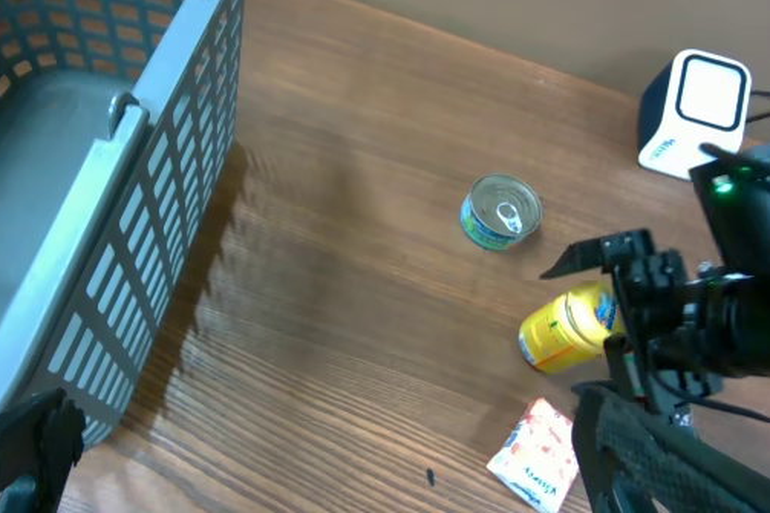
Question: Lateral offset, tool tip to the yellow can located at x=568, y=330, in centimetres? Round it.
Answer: 19 centimetres to the right or so.

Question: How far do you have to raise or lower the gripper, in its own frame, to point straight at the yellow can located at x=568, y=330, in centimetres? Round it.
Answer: Move the gripper 17 centimetres down.

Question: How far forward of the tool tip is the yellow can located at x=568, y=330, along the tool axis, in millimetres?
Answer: Looks like 250 millimetres.

